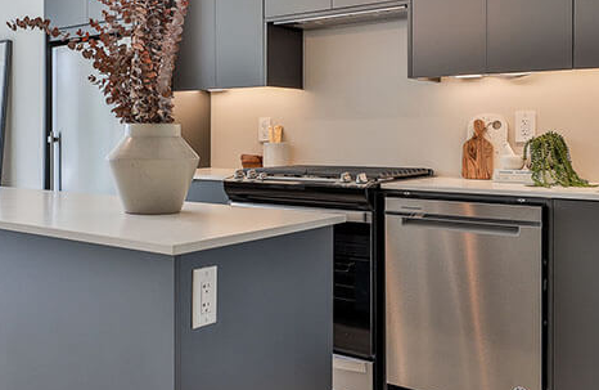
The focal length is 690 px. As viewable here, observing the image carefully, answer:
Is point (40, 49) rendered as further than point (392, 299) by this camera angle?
Yes

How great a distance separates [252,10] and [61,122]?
151 cm

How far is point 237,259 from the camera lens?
1671 millimetres

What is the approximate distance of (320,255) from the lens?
6.46 feet

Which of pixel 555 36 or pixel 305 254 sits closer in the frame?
pixel 305 254

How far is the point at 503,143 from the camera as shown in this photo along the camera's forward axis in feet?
11.3

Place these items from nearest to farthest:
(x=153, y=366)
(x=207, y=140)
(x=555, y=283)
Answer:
(x=153, y=366), (x=555, y=283), (x=207, y=140)

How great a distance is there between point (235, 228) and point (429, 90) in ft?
7.25

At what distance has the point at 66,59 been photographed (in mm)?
4254

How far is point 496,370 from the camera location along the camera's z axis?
9.68 feet

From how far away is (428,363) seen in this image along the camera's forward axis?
123 inches

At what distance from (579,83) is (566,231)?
2.68 ft

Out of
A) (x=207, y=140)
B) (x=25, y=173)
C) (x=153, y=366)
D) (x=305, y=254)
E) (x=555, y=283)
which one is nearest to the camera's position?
(x=153, y=366)

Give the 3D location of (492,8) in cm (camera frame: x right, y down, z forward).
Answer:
(84, -82, 308)

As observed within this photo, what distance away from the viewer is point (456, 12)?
3173mm

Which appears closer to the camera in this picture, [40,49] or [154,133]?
[154,133]

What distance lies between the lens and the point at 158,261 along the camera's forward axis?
1.49 m

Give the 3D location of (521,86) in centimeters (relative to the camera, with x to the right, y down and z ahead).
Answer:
(104, -52, 339)

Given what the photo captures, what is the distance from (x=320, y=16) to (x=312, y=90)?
55 centimetres

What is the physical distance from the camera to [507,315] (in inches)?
115

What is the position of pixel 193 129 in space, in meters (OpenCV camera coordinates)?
(-0.67, -0.41, 4.25)

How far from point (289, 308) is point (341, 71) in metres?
2.28

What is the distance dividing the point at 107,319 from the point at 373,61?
2556 millimetres
